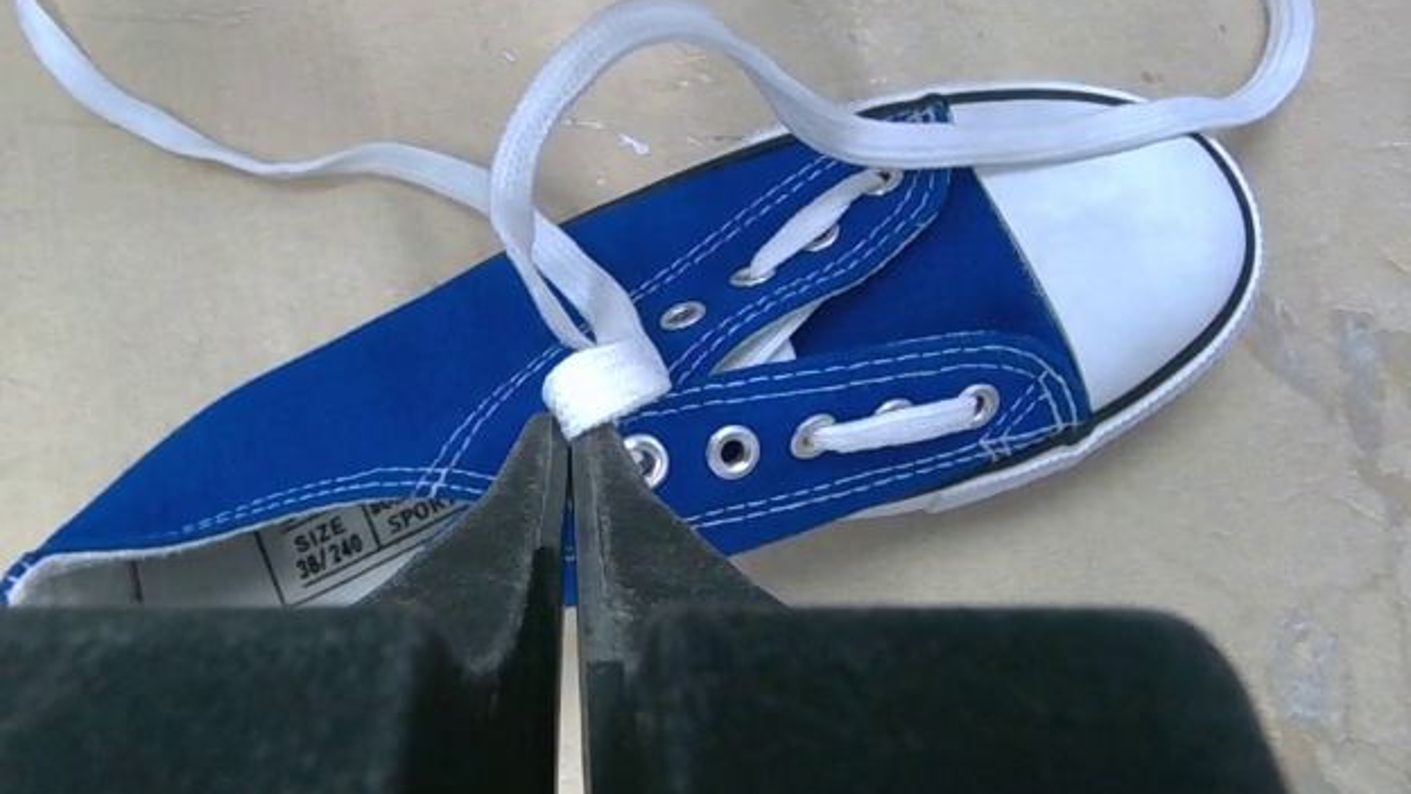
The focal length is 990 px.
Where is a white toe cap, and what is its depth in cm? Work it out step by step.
Location: (1129, 222)
Edges: (1099, 158), (1195, 353)
Apparent size = √((1195 − 1099)² + (353 − 158)²) = 217 px
Actual size ≈ 4.2 cm
Depth = focal length × actual size / apparent size = 990 × 4.2 / 217 = 19.2 cm
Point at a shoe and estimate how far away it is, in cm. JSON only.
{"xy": [869, 320], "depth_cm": 19.1}
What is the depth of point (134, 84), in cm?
26.9
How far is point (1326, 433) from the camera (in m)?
0.217
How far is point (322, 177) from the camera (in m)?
0.257
